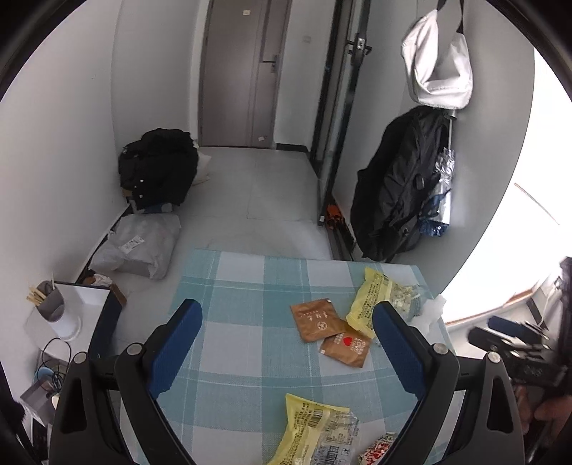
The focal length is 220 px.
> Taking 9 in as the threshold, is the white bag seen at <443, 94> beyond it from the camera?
yes
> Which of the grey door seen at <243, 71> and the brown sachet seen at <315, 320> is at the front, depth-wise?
I'd say the brown sachet.
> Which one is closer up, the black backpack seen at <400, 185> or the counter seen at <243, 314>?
Should be the counter.
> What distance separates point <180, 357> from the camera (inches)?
The depth is 3.0 in.
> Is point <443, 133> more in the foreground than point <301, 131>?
yes
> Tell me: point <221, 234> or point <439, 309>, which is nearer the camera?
Point <439, 309>, by the look of it.
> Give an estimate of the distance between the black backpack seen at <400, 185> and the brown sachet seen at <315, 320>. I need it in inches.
They're about 15.6 in apart.
